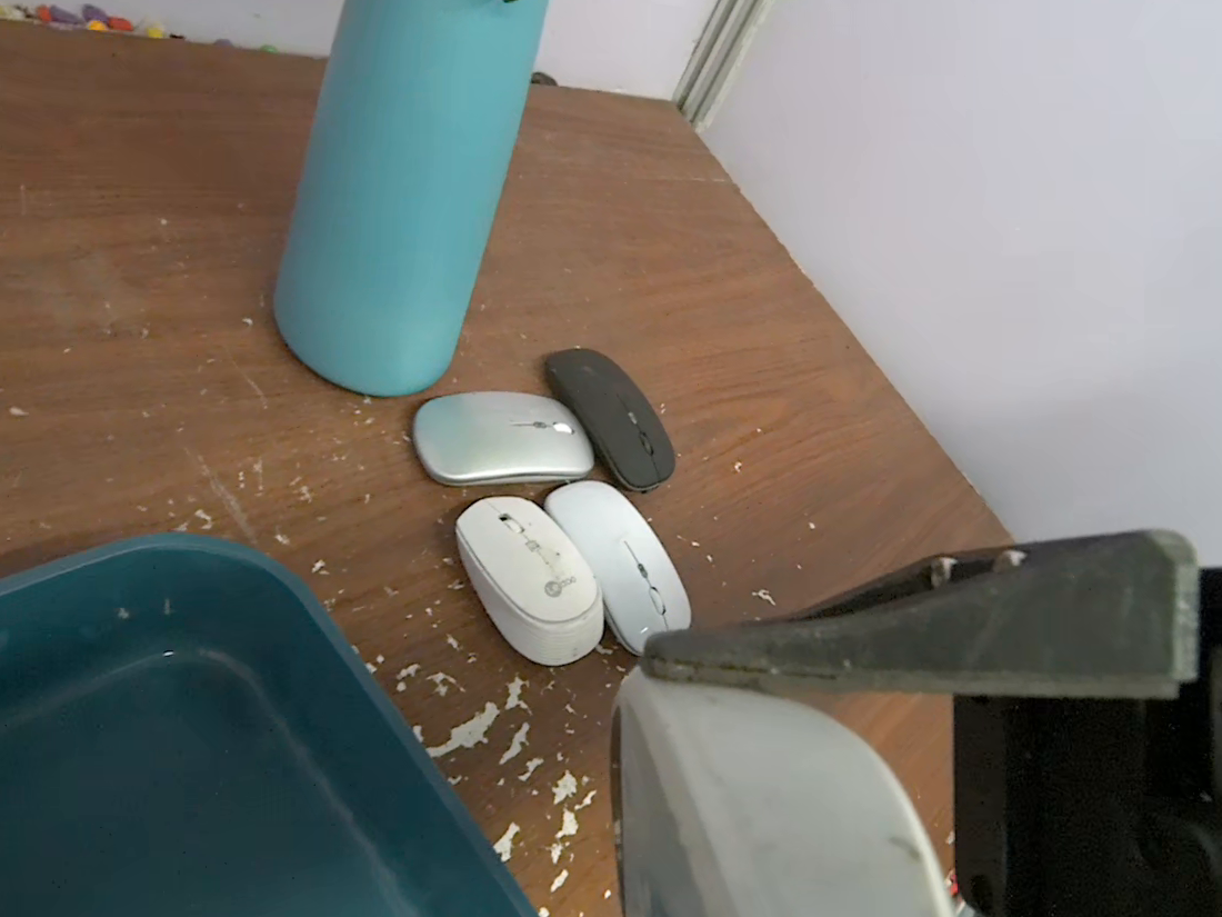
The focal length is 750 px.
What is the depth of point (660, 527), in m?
0.485
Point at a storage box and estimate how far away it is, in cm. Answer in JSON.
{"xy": [99, 877], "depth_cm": 25.7}
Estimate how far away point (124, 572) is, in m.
0.264
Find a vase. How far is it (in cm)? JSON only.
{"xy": [404, 160], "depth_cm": 32.0}
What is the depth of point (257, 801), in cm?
29.2
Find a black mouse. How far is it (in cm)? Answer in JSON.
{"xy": [610, 416], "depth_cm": 48.2}
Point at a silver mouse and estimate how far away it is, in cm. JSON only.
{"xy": [504, 438], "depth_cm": 43.0}
